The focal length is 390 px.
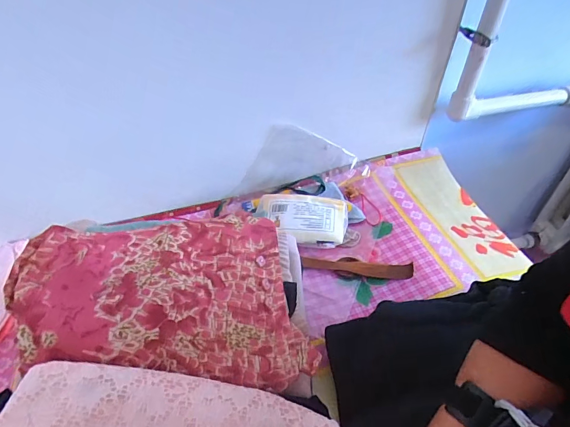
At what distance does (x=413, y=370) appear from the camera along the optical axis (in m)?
0.455

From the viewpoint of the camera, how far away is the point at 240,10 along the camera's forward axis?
1.195 feet

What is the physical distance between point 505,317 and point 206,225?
356 mm

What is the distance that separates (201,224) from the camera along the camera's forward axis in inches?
17.61

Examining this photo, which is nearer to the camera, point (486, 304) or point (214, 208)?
point (486, 304)

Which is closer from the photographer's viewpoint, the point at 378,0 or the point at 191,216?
the point at 378,0

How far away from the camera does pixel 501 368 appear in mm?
366

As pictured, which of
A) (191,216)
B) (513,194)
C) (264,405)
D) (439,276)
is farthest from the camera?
(513,194)

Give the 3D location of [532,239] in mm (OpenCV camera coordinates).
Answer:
(725, 77, 1131)

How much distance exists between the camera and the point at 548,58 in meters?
0.796

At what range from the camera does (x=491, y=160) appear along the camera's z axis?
97.5cm

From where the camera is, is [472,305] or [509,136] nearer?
[472,305]

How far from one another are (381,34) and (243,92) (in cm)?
21.6

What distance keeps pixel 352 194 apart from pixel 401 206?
91mm

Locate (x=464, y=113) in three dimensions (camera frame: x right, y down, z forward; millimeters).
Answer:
(340, -190, 734)

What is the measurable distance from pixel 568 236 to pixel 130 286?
1231mm

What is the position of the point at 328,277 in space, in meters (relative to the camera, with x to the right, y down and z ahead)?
(0.070, 0.103, 0.627)

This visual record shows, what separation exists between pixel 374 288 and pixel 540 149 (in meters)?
0.701

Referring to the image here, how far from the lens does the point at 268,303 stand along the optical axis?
15.51 inches

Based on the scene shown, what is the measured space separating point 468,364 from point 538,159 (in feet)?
2.762

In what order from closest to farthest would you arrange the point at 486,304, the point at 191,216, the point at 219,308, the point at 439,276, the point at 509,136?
the point at 219,308 < the point at 486,304 < the point at 439,276 < the point at 191,216 < the point at 509,136

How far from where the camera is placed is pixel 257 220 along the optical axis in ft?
1.511

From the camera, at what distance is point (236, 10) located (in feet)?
1.188
